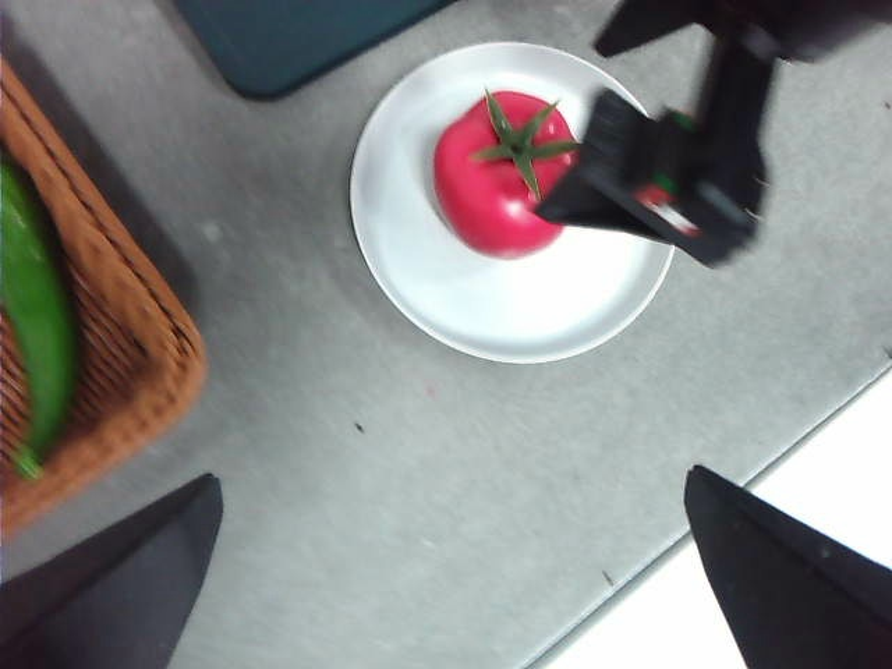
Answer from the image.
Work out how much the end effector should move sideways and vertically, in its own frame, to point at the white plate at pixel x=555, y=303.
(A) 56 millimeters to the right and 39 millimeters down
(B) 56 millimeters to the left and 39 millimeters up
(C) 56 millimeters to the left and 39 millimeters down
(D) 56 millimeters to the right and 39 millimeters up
A
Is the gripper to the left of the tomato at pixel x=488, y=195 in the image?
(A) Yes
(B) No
A
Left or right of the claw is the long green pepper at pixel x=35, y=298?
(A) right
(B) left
B
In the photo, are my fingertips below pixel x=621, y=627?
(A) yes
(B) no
B
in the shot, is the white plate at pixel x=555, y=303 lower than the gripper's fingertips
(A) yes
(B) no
B
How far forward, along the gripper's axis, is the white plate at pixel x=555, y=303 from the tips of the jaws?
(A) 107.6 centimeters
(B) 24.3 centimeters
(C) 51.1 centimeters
B
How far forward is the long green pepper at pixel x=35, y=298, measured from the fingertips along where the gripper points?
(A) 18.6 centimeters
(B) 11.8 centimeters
A
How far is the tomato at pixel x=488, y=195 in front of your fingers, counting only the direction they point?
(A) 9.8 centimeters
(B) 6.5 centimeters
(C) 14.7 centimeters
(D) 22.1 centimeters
D
